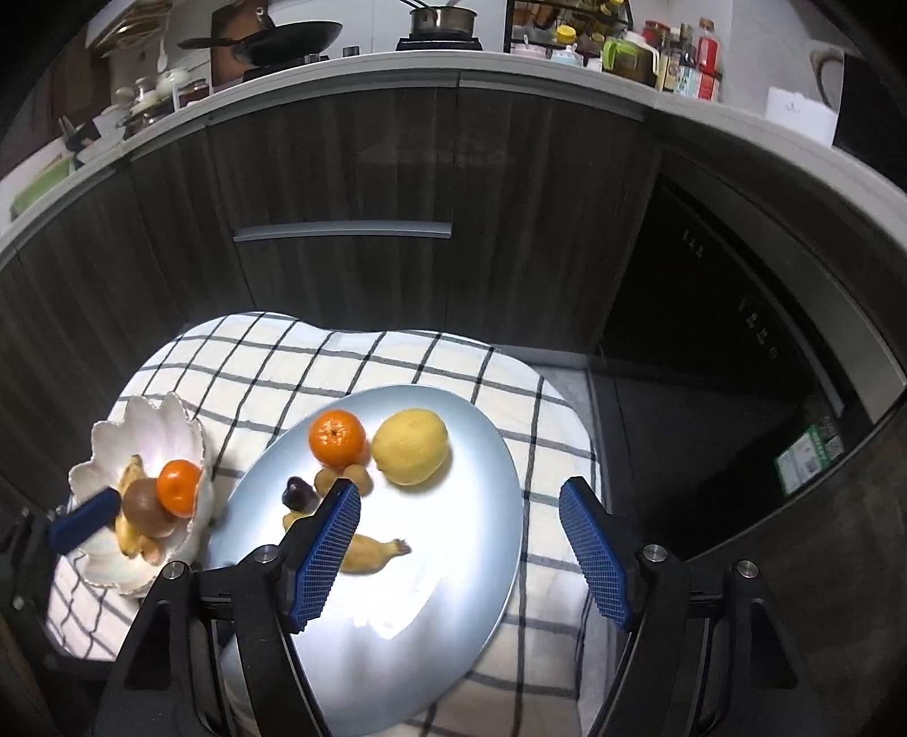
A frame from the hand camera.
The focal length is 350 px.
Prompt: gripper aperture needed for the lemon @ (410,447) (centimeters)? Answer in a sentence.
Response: In reality, the lemon @ (410,447) is 5.9 cm wide.

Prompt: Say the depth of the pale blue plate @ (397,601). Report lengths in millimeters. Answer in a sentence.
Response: The pale blue plate @ (397,601) has a depth from the camera of 216 mm.

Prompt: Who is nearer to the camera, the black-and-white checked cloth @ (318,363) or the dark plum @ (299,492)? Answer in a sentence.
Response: Comparing the black-and-white checked cloth @ (318,363) and the dark plum @ (299,492), the smaller distance from the camera belongs to the dark plum.

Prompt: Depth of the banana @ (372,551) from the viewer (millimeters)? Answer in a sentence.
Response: From where the picture was taken, the banana @ (372,551) is about 222 mm away.

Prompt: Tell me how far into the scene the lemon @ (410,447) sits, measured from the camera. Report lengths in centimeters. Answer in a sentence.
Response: Relative to the camera, the lemon @ (410,447) sits at a depth of 24.5 cm.

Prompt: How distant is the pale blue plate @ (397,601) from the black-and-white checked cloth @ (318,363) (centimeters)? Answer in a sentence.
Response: distance from the black-and-white checked cloth @ (318,363) to the pale blue plate @ (397,601) is roughly 25.9 cm

